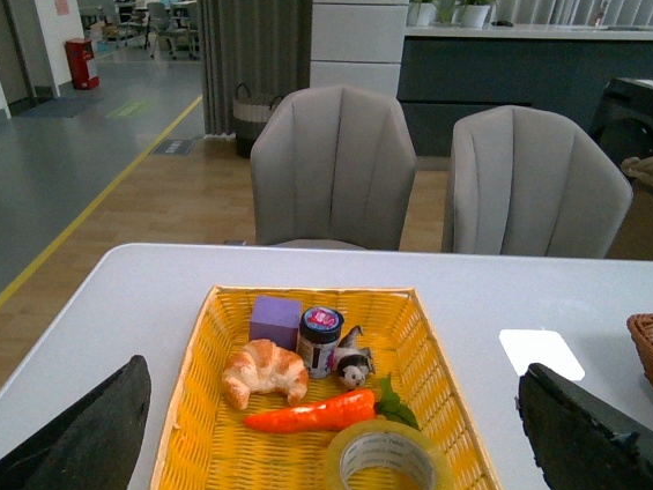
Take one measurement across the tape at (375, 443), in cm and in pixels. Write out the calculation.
Physical size ≈ 10.7 cm
Opposite edges: (326, 484), (452, 484)
Size in the image = 452 - 326 = 126 px
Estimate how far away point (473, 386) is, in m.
0.57
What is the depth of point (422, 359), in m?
0.54
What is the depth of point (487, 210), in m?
1.12
